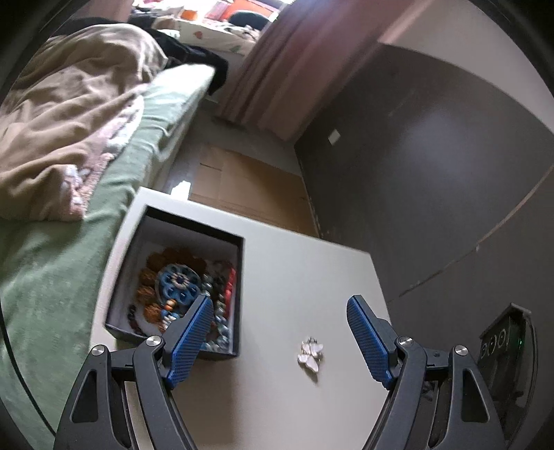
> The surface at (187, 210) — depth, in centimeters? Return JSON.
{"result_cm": 25.6}
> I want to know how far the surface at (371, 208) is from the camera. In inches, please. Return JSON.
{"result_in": 33.6}
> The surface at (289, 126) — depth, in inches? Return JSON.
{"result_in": 55.3}
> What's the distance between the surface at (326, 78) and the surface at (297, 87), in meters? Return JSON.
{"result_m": 0.208}
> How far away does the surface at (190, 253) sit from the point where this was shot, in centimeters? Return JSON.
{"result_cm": 20.6}
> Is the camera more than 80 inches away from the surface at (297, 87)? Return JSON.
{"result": false}
